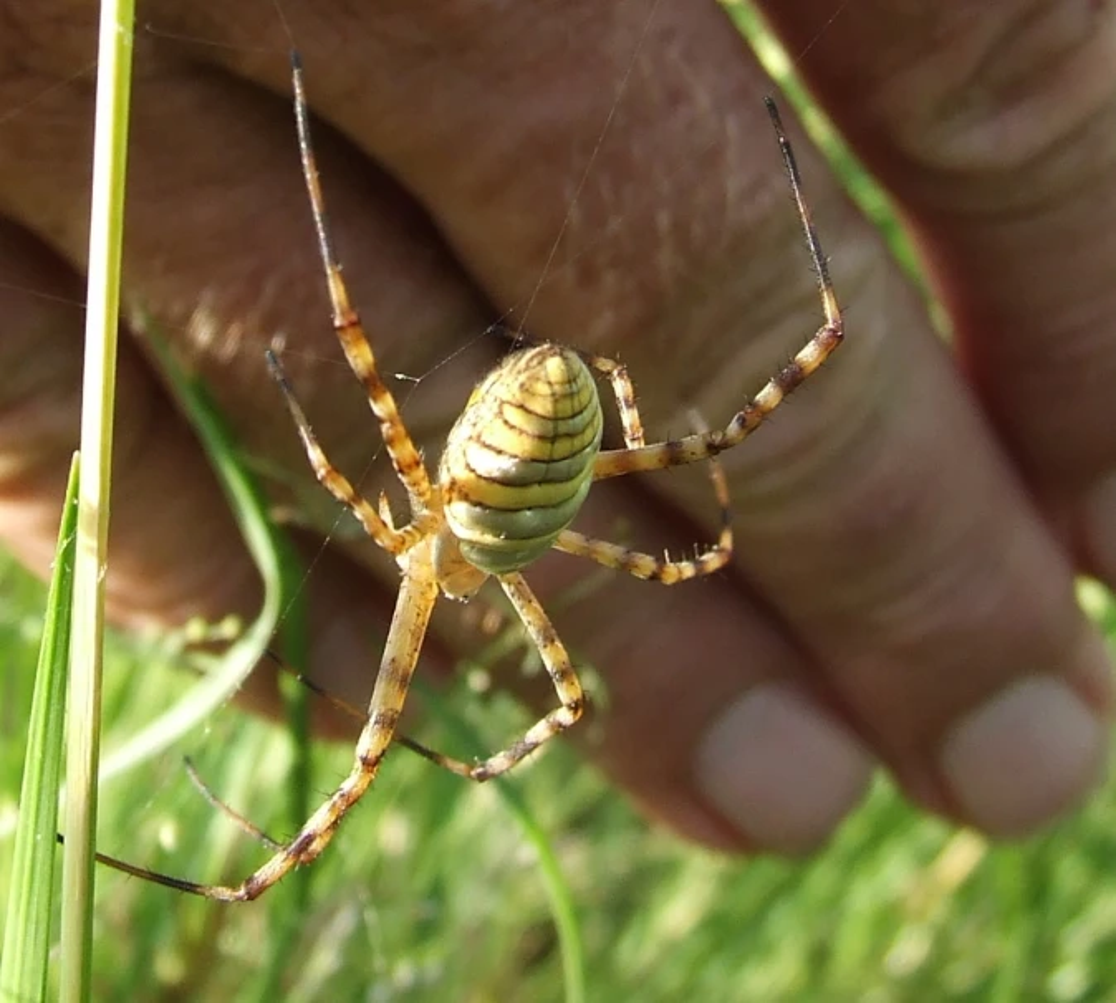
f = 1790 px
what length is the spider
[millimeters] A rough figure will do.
Lengthwise, the spider comes in at around 60 mm.
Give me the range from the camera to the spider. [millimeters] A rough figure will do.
The distance between the lens and the spider is 108 mm.
